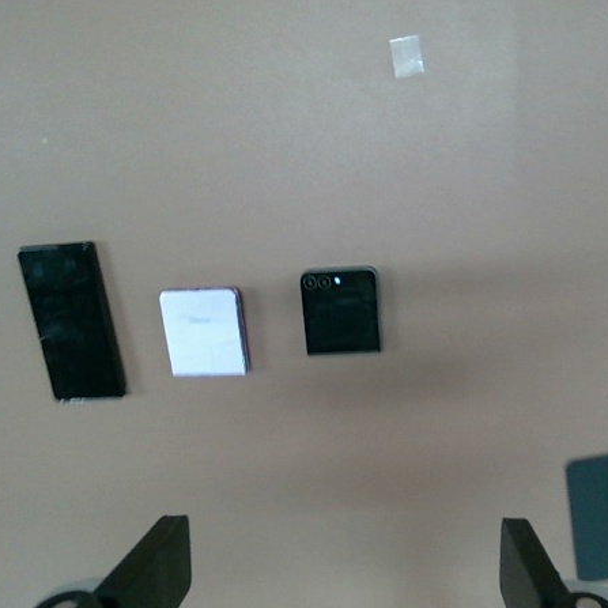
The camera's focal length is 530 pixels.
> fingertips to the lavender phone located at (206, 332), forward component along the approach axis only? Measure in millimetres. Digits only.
345
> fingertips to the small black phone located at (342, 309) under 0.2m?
No
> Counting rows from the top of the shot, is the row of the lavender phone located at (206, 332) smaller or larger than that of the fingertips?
Smaller
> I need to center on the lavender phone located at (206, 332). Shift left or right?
left
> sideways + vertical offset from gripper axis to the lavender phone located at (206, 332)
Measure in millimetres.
left: 157, then up: 30
